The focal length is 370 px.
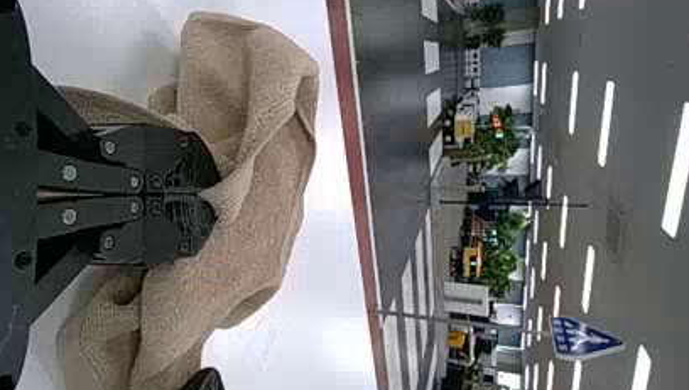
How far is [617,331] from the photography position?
4.925 metres

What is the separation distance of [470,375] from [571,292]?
3331mm

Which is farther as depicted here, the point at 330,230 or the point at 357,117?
the point at 357,117

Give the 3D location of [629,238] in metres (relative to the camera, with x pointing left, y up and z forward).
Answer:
(-3.598, -0.556, 4.595)

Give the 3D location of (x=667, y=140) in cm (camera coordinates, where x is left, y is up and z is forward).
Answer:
(-324.8, 54.3, 364.9)

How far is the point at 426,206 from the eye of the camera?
20.810 feet

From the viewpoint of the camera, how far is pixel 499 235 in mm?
12627

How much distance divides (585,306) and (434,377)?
3.103m

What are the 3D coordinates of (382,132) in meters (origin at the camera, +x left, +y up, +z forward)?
(-0.404, 0.666, 3.902)

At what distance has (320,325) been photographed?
0.548 metres

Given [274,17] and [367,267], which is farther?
[367,267]

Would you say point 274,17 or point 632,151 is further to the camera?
point 632,151

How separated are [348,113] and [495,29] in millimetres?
11728

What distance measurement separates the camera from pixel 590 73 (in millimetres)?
6427

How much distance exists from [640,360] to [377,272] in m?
3.259

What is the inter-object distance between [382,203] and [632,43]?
382.3 centimetres

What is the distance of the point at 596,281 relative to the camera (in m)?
5.833

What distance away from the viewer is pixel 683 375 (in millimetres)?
3337

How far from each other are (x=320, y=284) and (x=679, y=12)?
15.431 feet

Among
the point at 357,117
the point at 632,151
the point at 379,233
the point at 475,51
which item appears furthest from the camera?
the point at 475,51

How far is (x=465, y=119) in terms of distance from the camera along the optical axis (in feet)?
27.480

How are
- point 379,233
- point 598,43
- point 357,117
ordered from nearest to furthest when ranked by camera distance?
point 357,117
point 379,233
point 598,43

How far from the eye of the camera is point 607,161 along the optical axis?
17.871ft
